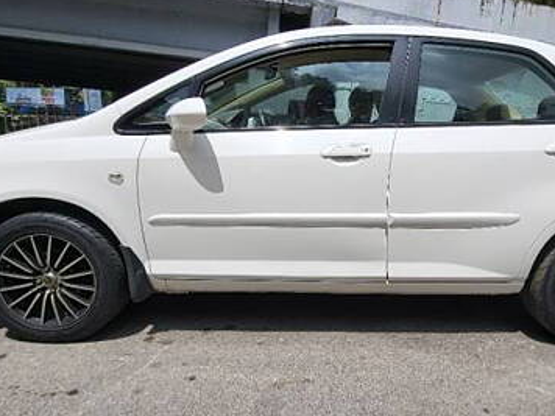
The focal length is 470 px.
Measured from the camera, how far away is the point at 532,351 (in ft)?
8.18

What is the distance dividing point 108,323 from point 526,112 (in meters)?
2.65

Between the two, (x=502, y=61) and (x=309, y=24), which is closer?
(x=502, y=61)

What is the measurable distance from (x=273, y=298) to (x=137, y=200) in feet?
3.87

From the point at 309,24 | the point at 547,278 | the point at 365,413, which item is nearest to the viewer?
the point at 365,413

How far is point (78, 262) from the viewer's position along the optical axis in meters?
2.72

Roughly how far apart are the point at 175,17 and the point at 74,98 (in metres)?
33.1

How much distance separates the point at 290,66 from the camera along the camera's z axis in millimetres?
2612

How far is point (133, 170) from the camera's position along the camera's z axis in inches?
100

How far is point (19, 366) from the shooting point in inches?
101

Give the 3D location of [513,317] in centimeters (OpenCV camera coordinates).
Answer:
(154, 71, 290)

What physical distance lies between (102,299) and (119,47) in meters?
11.6

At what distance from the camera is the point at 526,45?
8.22 ft

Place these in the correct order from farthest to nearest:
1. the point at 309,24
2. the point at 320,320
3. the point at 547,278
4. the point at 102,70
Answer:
the point at 102,70
the point at 309,24
the point at 320,320
the point at 547,278

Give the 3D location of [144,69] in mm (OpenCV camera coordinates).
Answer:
(-5774, -6178, 21253)

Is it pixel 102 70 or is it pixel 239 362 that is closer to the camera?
pixel 239 362

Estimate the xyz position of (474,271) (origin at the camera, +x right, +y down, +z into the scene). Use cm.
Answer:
(109, 35, 247)

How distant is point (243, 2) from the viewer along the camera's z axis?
11.7 meters

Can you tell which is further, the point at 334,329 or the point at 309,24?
the point at 309,24

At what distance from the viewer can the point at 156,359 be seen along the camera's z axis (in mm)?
2559

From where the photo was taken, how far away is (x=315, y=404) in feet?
7.02

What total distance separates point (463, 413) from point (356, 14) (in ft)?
37.5

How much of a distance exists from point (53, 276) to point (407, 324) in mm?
2054
